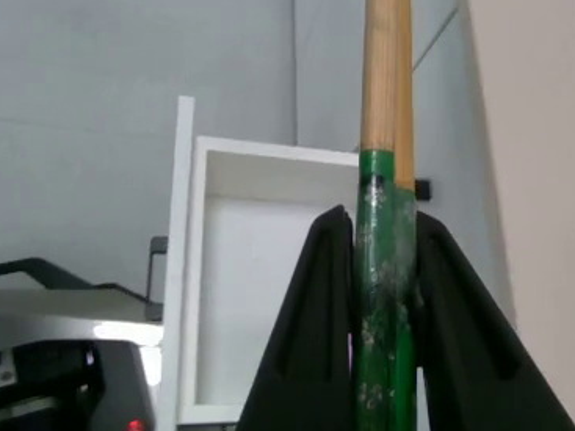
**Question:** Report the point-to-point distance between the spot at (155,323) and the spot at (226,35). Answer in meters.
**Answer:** 0.753m

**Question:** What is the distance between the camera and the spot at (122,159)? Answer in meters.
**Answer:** 1.137m

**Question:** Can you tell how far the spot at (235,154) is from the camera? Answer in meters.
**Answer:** 0.651m

